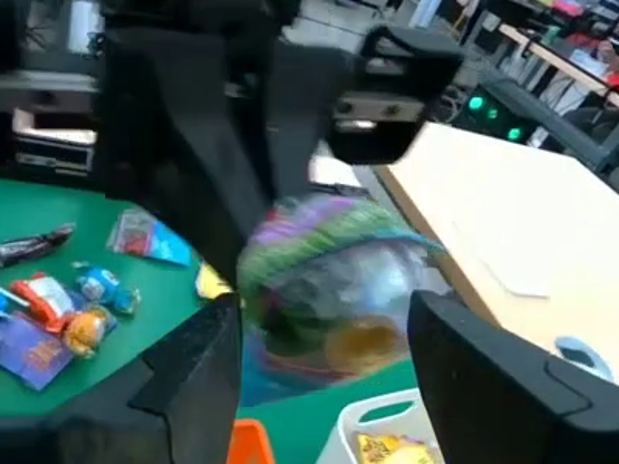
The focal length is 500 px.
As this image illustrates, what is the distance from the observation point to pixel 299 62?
148 millimetres

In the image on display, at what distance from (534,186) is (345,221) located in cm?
107.4

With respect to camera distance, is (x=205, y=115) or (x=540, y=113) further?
(x=540, y=113)

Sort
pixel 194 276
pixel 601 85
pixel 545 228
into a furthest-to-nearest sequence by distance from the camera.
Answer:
pixel 601 85 > pixel 545 228 > pixel 194 276

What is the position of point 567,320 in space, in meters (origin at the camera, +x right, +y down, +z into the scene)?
(0.349, 0.121, 0.704)

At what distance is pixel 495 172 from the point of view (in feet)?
3.474

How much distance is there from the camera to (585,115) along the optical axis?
10.478 feet

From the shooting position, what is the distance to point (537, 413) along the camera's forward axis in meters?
0.064

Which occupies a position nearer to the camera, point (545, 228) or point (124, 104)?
point (124, 104)

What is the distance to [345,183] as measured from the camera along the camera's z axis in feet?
2.637

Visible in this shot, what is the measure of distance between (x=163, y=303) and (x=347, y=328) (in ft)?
1.339

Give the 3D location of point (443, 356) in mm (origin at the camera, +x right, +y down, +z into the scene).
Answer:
(23, 22, 89)

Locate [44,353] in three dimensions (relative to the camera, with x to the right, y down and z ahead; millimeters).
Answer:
(-212, 97, 385)

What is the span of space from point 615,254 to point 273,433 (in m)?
0.800

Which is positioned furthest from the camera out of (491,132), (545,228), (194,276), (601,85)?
(491,132)

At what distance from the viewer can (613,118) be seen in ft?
9.941

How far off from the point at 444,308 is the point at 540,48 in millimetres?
3659

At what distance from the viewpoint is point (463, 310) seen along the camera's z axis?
0.095 metres

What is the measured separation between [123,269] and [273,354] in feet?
1.395

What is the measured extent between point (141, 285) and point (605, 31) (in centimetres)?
387.0

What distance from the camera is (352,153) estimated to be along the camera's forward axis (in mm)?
215

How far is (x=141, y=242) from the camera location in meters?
0.528

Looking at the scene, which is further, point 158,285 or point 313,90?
point 158,285
